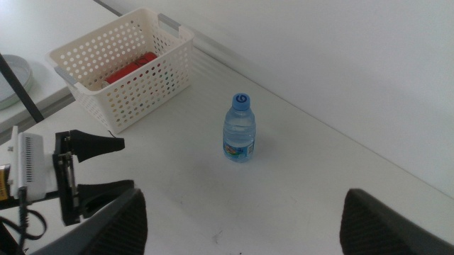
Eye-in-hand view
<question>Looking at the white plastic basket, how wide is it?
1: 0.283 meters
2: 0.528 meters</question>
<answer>1</answer>
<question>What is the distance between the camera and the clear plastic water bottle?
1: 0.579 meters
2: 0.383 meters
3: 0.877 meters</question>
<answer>1</answer>
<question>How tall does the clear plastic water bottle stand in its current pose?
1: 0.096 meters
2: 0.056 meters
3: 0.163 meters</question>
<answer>3</answer>
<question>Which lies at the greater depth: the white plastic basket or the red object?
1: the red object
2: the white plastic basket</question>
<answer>1</answer>
